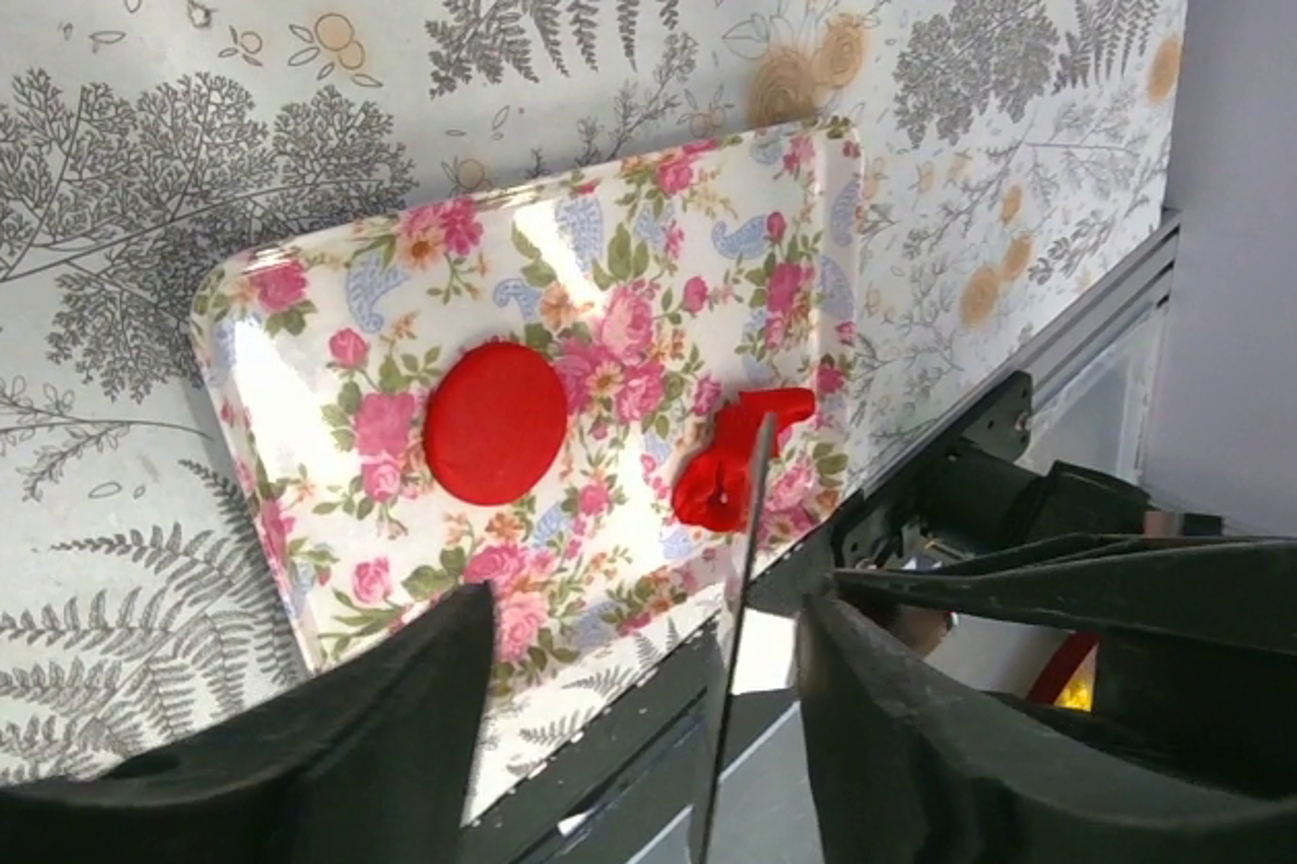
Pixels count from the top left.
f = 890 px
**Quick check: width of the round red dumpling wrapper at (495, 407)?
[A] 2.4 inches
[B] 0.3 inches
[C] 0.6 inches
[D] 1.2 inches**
[A] 2.4 inches

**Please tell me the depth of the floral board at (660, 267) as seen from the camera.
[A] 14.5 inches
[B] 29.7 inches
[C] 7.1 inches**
[A] 14.5 inches

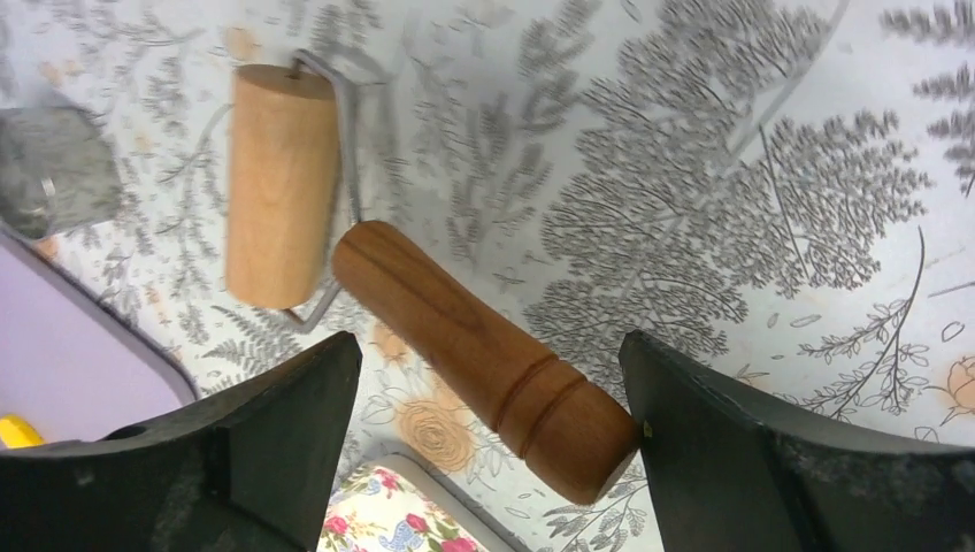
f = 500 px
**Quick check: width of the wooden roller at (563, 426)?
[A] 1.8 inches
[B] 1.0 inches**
[B] 1.0 inches

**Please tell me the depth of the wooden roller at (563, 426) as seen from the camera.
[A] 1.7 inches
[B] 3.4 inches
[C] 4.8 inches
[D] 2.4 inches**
[C] 4.8 inches

